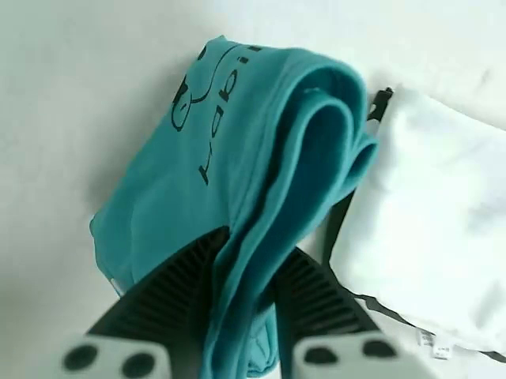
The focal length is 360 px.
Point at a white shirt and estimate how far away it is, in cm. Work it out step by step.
Pixel: (426, 229)
Edge pixels: (413, 325), (470, 118)
Size in the image = √((470 − 413)² + (325 − 118)²) = 215 px
Physical size ≈ 14.3 cm
Depth = focal length × physical size / size in the image = 360 × 14.3 / 215 = 23.9 cm
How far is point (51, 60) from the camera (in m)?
0.235
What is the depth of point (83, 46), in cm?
23.7
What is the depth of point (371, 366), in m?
0.071
